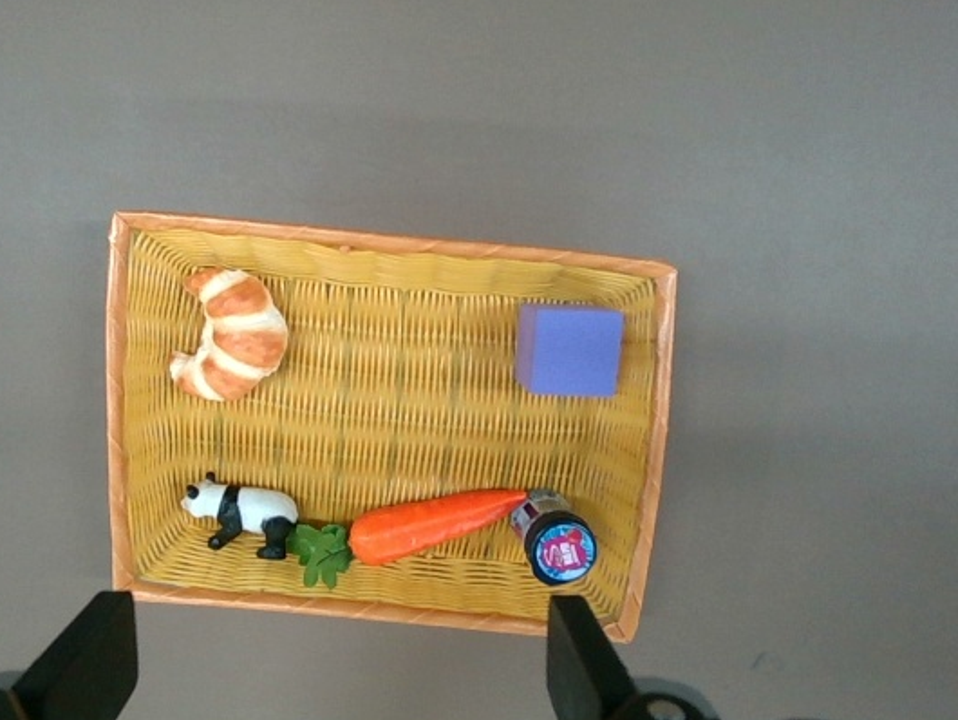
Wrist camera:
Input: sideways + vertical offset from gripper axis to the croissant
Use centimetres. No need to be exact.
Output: left: 9 cm, then up: 6 cm
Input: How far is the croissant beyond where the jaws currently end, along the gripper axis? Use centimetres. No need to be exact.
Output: 34 cm
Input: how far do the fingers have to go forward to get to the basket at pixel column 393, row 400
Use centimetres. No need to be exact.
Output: 39 cm
